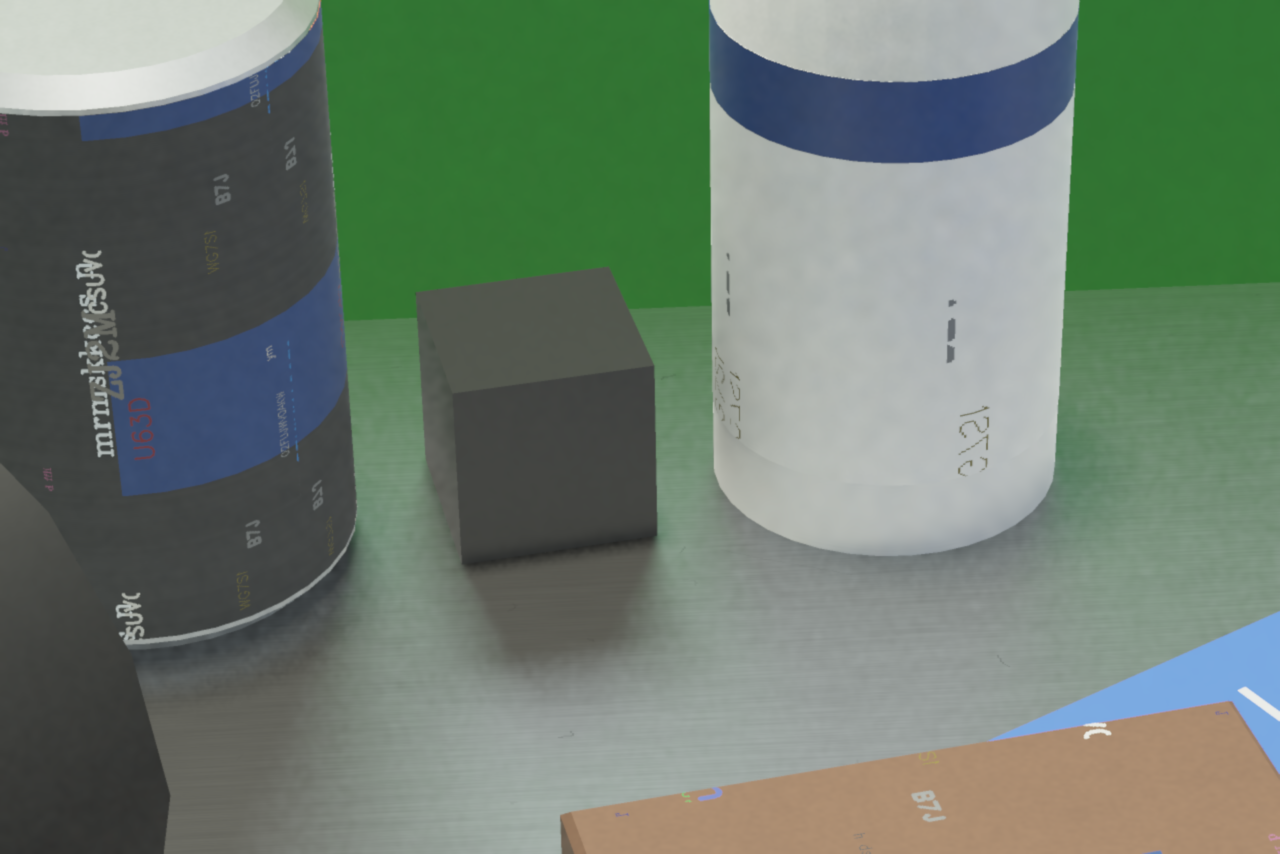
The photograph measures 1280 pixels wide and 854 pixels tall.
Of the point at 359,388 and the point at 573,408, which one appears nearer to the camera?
the point at 573,408

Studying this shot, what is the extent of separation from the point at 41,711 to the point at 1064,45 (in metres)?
0.265

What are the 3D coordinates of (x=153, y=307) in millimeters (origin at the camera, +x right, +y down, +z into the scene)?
(-78, -19, 579)

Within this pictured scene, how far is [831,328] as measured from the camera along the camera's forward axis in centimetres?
61.6

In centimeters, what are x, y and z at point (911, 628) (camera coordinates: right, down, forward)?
(4.7, 3.5, 62.0)

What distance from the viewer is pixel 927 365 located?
618 mm

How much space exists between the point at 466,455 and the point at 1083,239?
437mm

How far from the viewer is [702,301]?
1035 millimetres

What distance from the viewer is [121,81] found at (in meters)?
0.560

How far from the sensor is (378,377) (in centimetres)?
69.3

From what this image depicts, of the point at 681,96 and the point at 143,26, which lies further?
the point at 681,96

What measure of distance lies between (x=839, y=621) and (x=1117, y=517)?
0.060 meters

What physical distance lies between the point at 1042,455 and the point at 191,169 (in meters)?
0.169

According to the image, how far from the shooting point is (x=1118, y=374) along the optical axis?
68.9cm

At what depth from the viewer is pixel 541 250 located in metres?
1.023

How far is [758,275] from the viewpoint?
2.034ft

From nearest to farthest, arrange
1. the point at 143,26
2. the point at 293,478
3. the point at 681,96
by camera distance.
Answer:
the point at 143,26 → the point at 293,478 → the point at 681,96

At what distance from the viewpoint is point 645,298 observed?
1033 millimetres

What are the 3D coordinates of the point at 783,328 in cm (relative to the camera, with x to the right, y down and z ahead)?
(2.5, -1.7, 62.1)

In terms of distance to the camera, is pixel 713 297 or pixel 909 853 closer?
pixel 909 853

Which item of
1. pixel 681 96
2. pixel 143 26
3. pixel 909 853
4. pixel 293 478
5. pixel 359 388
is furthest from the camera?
pixel 681 96

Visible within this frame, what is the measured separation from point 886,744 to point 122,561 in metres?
0.131

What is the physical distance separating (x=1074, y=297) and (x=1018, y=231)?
104 mm
